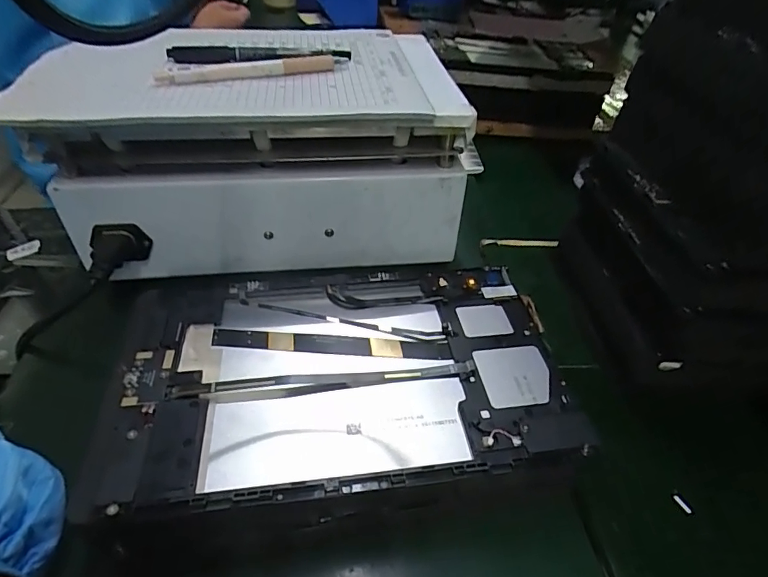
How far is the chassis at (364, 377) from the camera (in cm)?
27.4
